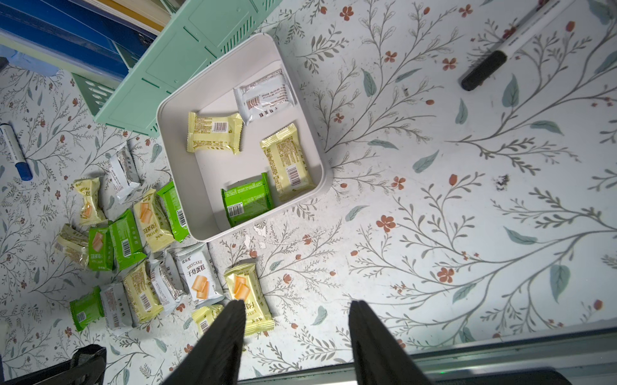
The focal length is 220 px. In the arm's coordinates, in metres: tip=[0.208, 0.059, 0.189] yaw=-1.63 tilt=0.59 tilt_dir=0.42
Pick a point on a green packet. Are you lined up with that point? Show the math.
Green packet: at (247, 199)
Going straight down, the gripper lands at: (344, 240)
Gap right in the picture ≈ -0.125 m
Gap up in the picture ≈ 0.047 m
Picture right, in the arm's axes = (cos(yaw), sin(yaw)) = (cos(-1.63), sin(-1.63)) = (-0.059, -0.998)
Picture up, in the arm's axes = (-sin(yaw), cos(yaw)) = (0.998, -0.059)
Move = gap right × picture right + gap up × picture up = -0.125 × (-0.059, -0.998) + 0.047 × (0.998, -0.059) = (0.054, 0.122) m
New position = tip + move = (0.208, 0.059) + (0.054, 0.122) = (0.262, 0.181) m
Length of the move = √(0.054² + 0.122²) = 0.133 m
Lined up (within 0.02 m)? 0.133 ≥ 0.02, so no
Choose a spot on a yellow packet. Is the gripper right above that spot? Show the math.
Yellow packet: at (213, 132)
Going straight down, the gripper lands at: (344, 240)
Gap right in the picture ≈ -0.179 m
Gap up in the picture ≈ 0.135 m
Picture right, in the arm's axes = (cos(yaw), sin(yaw)) = (cos(-1.63), sin(-1.63)) = (-0.059, -0.998)
Picture up, in the arm's axes = (-sin(yaw), cos(yaw)) = (0.998, -0.059)
Move = gap right × picture right + gap up × picture up = -0.179 × (-0.059, -0.998) + 0.135 × (0.998, -0.059) = (0.145, 0.171) m
New position = tip + move = (0.208, 0.059) + (0.145, 0.171) = (0.353, 0.230) m
Length of the move = √(0.145² + 0.171²) = 0.224 m
Lined up (within 0.02 m)? 0.224 ≥ 0.02, so no
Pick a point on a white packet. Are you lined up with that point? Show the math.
White packet: at (266, 95)
Going straight down, the gripper lands at: (344, 240)
Gap right in the picture ≈ -0.096 m
Gap up in the picture ≈ 0.175 m
Picture right, in the arm's axes = (cos(yaw), sin(yaw)) = (cos(-1.63), sin(-1.63)) = (-0.059, -0.998)
Picture up, in the arm's axes = (-sin(yaw), cos(yaw)) = (0.998, -0.059)
Move = gap right × picture right + gap up × picture up = -0.096 × (-0.059, -0.998) + 0.175 × (0.998, -0.059) = (0.180, 0.085) m
New position = tip + move = (0.208, 0.059) + (0.180, 0.085) = (0.388, 0.144) m
Length of the move = √(0.180² + 0.085²) = 0.199 m
Lined up (within 0.02 m)? 0.199 ≥ 0.02, so no
